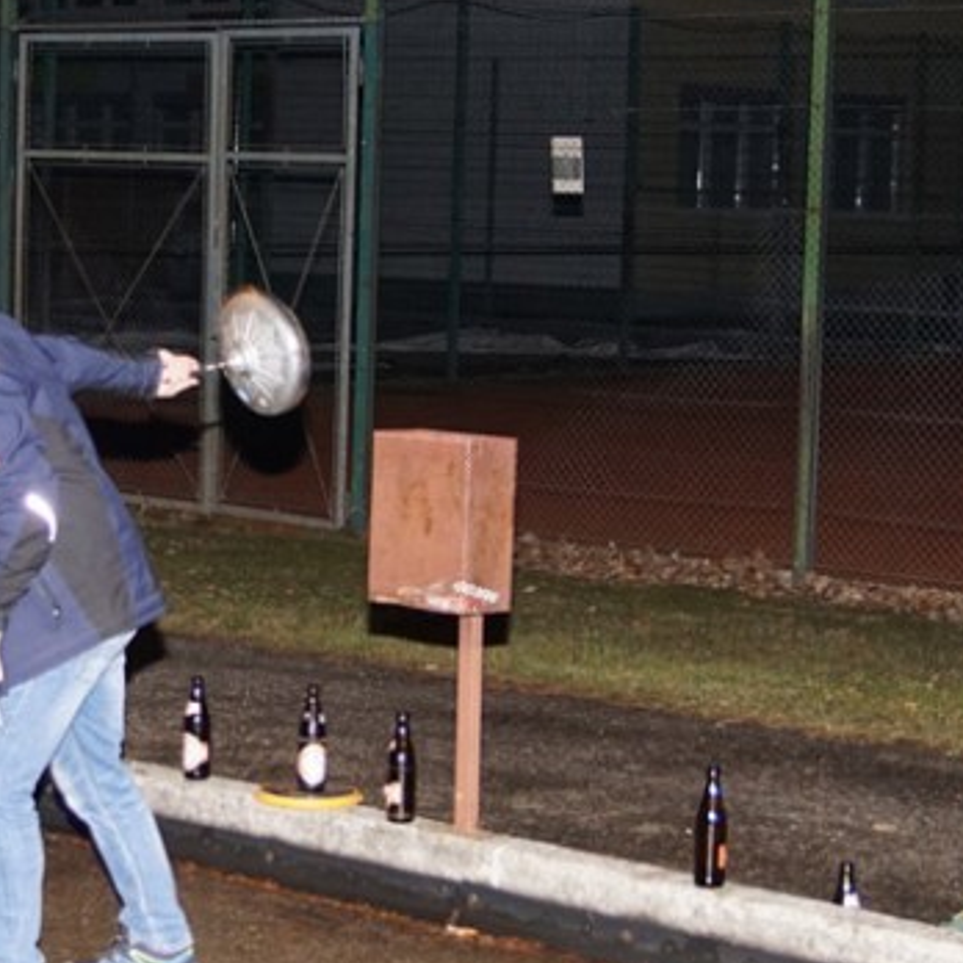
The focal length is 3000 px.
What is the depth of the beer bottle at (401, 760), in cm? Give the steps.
Opposite edges: (399, 712), (399, 822)
Physical span: about 26.9 cm
Span in pixels = 822 - 712 = 110 px
Distance = focal length * physical span / span in pixels = 3000 * 26.9 / 110 = 733.6 cm
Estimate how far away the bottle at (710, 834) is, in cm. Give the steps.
Opposite edges: (712, 763), (710, 889)
Physical span: about 27.9 cm
Span in pixels = sqrt((712 - 710)^2 + (889 - 763)^2) = 126 px
Distance = focal length * physical span / span in pixels = 3000 * 27.9 / 126 = 664.3 cm
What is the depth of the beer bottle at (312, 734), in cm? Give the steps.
Opposite edges: (313, 685), (312, 796)
Physical span: about 27.9 cm
Span in pixels = sqrt((313 - 312)^2 + (796 - 685)^2) = 111 px
Distance = focal length * physical span / span in pixels = 3000 * 27.9 / 111 = 754.1 cm
